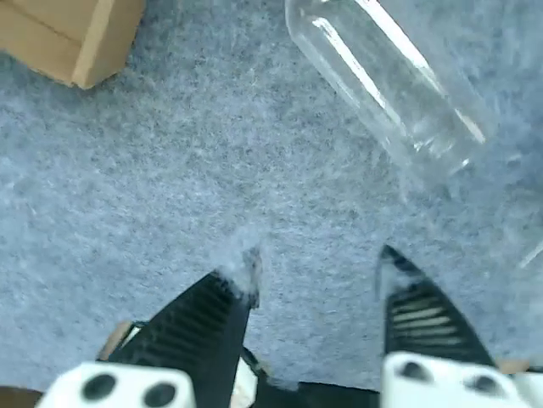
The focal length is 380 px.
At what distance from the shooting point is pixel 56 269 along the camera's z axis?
9.80 inches

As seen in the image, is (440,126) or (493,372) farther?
(440,126)

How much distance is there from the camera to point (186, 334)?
9.4 cm

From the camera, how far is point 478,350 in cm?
8.3

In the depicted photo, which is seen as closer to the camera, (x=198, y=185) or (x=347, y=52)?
(x=347, y=52)

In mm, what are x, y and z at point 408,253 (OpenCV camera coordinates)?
(81, 29, 225)

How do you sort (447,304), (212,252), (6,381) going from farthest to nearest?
(6,381), (212,252), (447,304)

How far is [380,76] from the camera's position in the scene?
0.181m

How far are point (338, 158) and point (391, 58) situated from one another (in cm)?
5.3

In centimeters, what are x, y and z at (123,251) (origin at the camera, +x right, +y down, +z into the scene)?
(-9.1, 2.9, 23.8)

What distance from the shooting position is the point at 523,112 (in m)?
0.184

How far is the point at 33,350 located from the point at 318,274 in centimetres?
22.4

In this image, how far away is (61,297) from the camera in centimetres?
26.0

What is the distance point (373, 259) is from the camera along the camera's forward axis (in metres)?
0.228

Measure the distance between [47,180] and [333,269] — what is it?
0.573 feet

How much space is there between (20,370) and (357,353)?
0.260 m

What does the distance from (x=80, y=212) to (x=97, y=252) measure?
0.028 m

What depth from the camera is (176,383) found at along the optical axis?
0.074m

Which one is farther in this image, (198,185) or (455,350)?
(198,185)

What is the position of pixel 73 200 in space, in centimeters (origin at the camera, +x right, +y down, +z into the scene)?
(-11.5, -0.2, 22.4)

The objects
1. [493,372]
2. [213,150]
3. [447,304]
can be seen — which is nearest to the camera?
[493,372]

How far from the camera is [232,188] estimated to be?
8.40 inches

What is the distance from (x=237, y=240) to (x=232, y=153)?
0.177 feet
